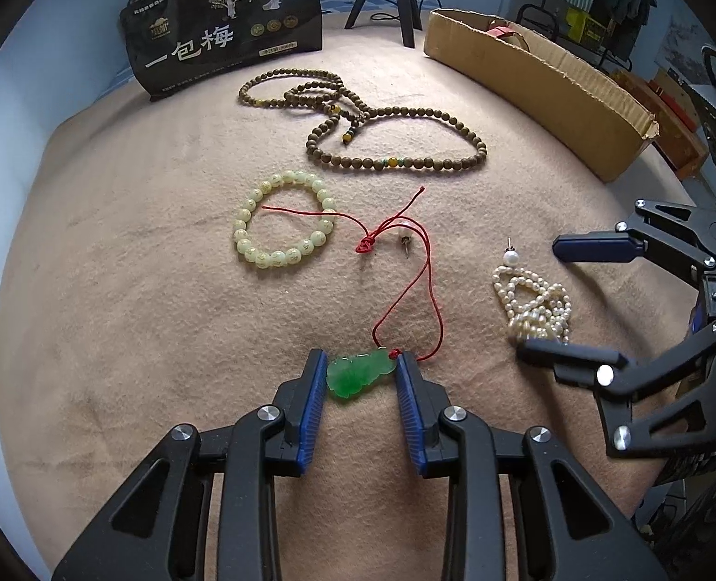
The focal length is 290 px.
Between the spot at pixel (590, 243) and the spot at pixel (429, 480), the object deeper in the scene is the spot at pixel (590, 243).
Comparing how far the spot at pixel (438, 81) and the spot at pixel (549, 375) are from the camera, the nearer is the spot at pixel (549, 375).
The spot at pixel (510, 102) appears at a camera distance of 20.8 cm.
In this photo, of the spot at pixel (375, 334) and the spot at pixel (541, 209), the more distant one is the spot at pixel (541, 209).
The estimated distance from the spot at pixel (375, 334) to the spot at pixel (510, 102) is 26.1 cm.
